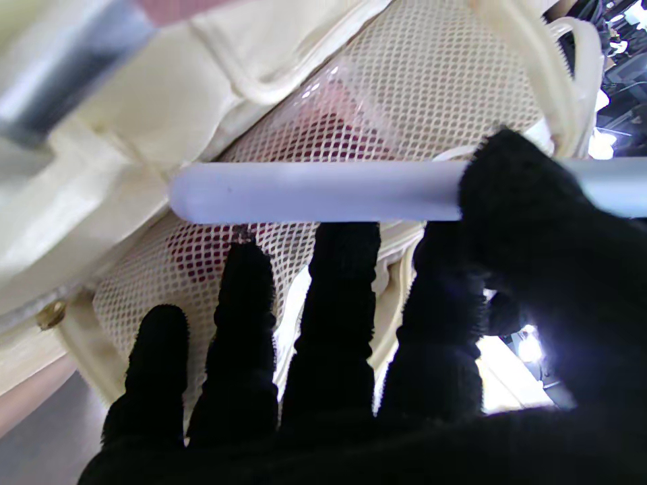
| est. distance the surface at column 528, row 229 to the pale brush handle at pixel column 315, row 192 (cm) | 4.7 |
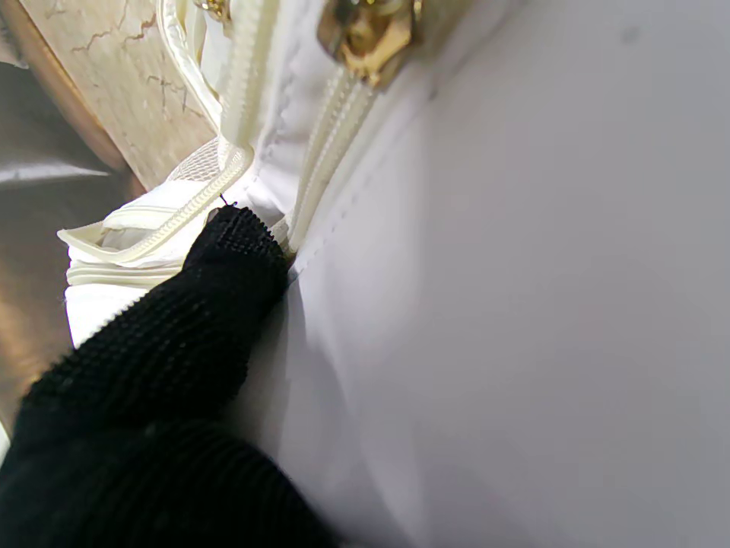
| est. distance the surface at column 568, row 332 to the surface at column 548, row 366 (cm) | 0.6 |
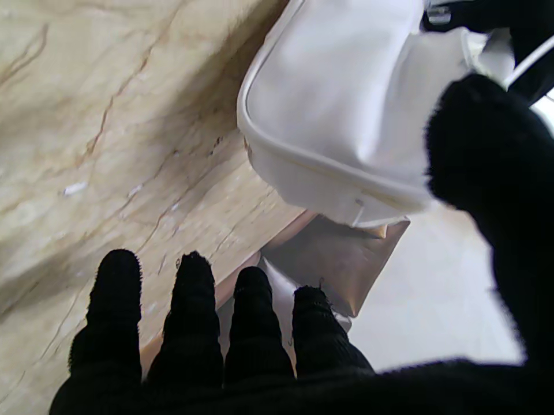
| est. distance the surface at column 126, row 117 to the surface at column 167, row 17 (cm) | 5.3 |
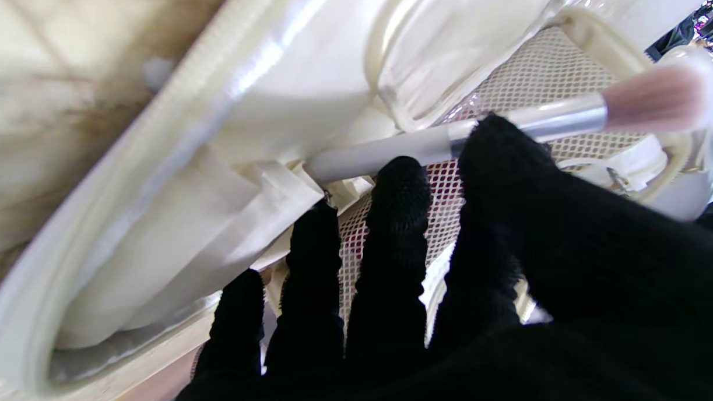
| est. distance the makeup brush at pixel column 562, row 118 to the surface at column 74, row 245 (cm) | 14.2 |
